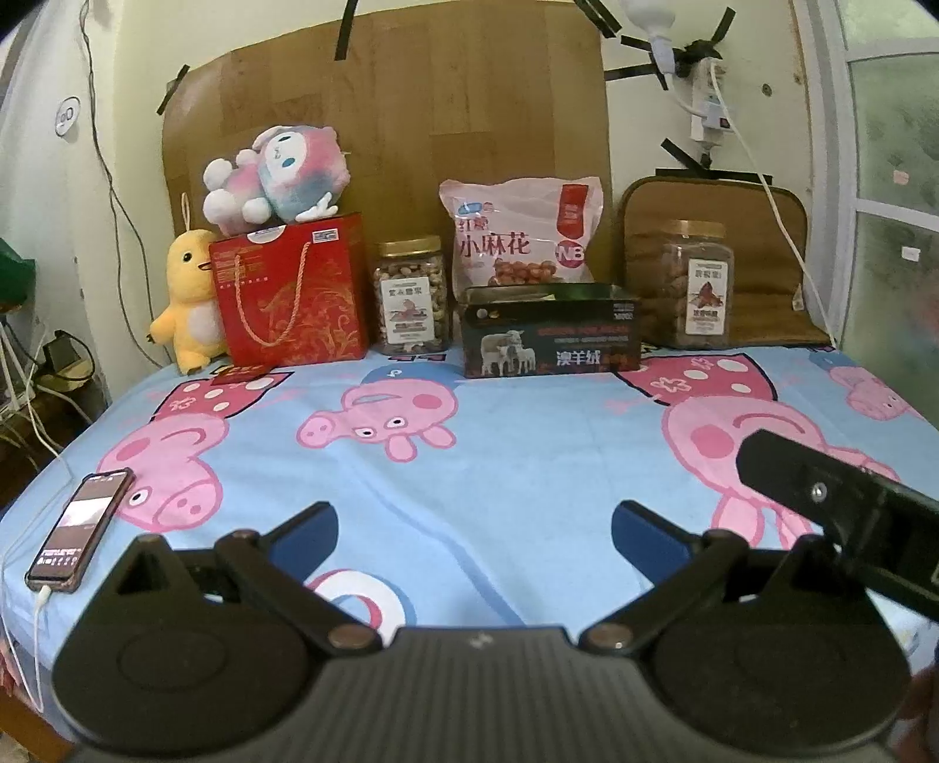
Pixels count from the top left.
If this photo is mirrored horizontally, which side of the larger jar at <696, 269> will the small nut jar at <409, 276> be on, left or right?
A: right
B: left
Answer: A
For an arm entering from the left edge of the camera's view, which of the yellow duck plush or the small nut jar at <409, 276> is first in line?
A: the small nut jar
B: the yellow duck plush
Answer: B
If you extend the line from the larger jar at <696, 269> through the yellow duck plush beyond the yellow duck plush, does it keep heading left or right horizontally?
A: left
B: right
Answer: A
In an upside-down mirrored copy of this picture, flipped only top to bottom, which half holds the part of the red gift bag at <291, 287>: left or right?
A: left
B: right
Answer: A
